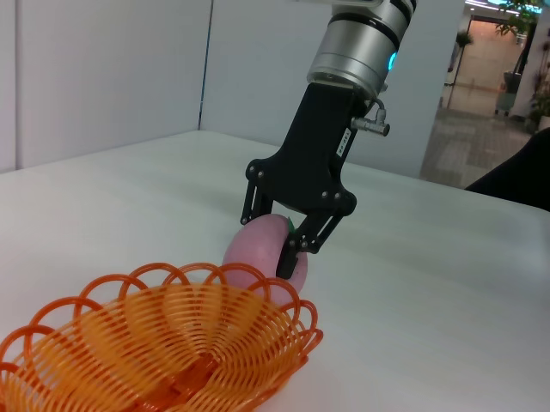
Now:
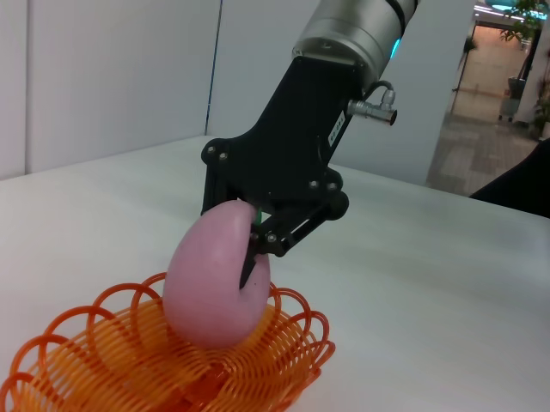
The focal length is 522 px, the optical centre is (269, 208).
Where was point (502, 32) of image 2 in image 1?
[497, 26]
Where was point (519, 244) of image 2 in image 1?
[512, 234]
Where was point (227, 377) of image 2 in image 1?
[216, 366]
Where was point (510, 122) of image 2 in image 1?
[507, 116]
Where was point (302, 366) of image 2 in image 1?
[290, 355]
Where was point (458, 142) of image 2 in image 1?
[454, 136]
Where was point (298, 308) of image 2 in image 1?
[287, 298]
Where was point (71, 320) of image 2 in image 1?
[58, 311]
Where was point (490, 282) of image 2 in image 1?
[482, 272]
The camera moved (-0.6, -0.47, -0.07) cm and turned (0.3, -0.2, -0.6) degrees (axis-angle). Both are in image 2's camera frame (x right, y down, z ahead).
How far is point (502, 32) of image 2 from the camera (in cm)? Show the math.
Same point in image 1: (497, 26)
Lens distortion: small
With the camera's turn undone = (497, 26) rotated by (-0.3, 0.2, 0.6) degrees = (501, 31)
Parallax in x = 501 - 502 = -1 px, too small to triangulate
Estimated depth ≈ 339.2 cm
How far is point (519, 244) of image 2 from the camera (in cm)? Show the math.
Same point in image 1: (512, 234)
Lens distortion: small
With the camera's turn undone = (512, 234) rotated by (-0.3, 0.2, 0.6) degrees = (514, 239)
Parallax in x = 514 - 519 = -5 px, too small to triangulate
Estimated depth ≈ 59.4 cm
